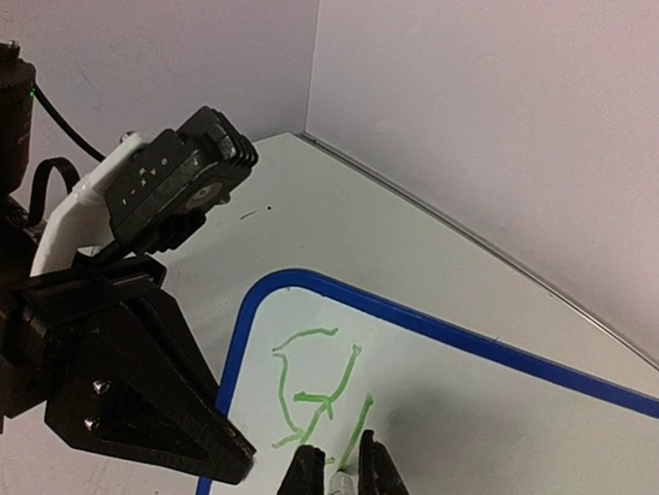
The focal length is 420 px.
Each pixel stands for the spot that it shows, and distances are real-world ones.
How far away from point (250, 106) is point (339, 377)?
0.549 meters

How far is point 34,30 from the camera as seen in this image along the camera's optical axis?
32.6 cm

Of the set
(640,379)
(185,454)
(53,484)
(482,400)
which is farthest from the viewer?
(640,379)

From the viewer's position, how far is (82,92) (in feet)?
1.339

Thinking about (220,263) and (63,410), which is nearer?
(63,410)

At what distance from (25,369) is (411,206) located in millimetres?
491

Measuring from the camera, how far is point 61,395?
0.133 m

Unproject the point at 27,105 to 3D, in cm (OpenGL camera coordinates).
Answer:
(-13.4, 6.3, -14.2)

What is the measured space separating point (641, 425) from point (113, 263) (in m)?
0.210

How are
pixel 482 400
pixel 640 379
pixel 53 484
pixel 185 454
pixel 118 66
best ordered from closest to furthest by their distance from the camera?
pixel 482 400 → pixel 185 454 → pixel 53 484 → pixel 640 379 → pixel 118 66

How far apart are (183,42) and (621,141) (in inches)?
20.75

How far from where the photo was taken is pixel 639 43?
29.3cm

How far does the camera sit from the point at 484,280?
0.448 meters

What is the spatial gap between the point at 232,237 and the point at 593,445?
0.404 m

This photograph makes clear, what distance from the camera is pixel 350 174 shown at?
0.588 metres

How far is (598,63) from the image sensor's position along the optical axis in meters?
0.335

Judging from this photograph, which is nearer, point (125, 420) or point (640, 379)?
point (125, 420)

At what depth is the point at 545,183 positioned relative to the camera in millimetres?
437

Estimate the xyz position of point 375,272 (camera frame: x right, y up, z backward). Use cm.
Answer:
(4.9, -2.7, -43.9)

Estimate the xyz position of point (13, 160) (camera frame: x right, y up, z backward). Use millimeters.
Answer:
(-143, 40, -148)

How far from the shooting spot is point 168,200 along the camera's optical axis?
0.125 meters

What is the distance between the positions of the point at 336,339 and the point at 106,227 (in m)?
0.100

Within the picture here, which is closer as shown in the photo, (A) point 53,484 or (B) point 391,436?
(B) point 391,436
